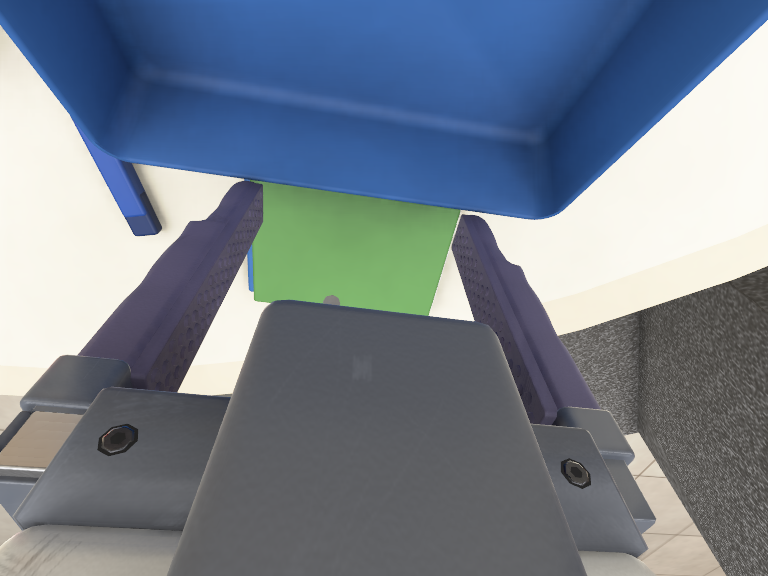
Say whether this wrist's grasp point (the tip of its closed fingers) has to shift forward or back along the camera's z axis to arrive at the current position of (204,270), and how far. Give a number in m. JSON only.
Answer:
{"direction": "back", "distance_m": 0.061}

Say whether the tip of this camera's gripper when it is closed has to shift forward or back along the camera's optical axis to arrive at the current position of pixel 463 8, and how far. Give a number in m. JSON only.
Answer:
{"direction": "back", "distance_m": 0.036}

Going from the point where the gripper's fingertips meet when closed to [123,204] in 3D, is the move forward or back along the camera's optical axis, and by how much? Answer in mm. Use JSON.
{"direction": "forward", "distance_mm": 39}

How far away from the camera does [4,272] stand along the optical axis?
0.786 ft

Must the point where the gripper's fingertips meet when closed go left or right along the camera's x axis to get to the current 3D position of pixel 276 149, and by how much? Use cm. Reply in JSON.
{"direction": "left", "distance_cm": 3.4}

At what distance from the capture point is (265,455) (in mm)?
33

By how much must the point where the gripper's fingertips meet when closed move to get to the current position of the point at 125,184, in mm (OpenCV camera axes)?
(-121, -22, 33)

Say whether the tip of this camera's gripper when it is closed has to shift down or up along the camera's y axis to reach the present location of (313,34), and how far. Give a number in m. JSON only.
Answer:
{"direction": "up", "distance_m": 0.061}

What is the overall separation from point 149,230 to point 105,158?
1.58 inches

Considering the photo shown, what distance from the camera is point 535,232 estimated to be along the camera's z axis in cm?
23.2

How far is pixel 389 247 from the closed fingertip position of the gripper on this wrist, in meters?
0.058

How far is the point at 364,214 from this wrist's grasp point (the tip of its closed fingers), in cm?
4.5

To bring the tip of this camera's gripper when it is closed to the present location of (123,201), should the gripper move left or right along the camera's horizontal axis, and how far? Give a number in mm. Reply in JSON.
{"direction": "left", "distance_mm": 126}

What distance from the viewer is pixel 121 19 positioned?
0.458ft

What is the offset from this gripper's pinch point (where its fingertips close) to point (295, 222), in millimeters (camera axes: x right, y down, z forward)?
(-38, -5, 45)

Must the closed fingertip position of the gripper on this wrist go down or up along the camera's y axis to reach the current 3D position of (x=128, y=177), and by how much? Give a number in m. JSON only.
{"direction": "up", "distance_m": 0.026}

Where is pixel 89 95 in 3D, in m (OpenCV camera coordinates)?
(-0.099, -0.065, 0.133)

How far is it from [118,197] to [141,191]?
1.1 cm

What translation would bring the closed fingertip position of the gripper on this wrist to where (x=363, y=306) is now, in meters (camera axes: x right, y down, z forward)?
(-0.004, 0.041, 0.081)
